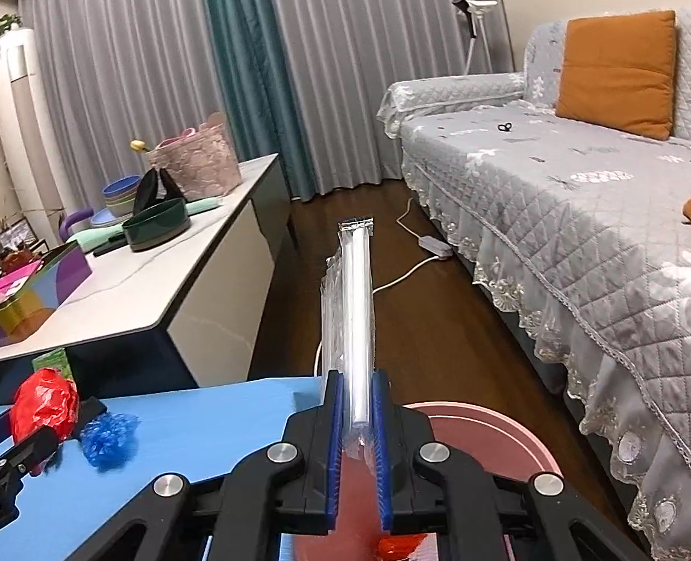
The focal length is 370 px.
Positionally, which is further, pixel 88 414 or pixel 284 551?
pixel 88 414

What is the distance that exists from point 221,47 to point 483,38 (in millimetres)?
1463

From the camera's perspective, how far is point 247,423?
0.356m

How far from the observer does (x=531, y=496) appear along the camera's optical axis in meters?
0.059

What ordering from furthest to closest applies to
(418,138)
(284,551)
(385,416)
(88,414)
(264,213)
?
(418,138), (264,213), (88,414), (284,551), (385,416)

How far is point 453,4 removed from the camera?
5.424 ft

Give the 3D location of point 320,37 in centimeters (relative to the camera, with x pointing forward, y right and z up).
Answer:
(176.0, -15.2, 137.1)

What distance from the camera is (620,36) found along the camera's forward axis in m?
0.677

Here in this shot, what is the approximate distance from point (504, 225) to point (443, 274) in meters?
0.505

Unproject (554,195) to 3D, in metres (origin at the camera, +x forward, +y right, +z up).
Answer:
(0.461, 0.298, 0.125)

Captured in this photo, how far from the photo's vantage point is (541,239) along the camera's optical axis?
0.503m

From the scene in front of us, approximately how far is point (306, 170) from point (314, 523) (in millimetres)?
2173

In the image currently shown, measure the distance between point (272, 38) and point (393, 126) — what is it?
942 mm

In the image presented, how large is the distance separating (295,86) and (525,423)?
6.442 ft

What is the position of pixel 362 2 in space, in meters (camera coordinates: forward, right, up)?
(1.663, 0.081, 1.583)

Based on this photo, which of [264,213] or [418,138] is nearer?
[264,213]

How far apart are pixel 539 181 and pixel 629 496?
0.490 metres

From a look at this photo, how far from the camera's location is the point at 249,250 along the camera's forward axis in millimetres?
805

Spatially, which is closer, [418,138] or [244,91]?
[418,138]

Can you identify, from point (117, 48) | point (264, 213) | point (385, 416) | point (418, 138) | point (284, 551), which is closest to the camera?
point (385, 416)

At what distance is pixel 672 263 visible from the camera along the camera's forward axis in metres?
0.254

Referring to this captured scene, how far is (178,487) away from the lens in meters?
0.062

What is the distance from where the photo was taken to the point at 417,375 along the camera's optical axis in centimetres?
78.6
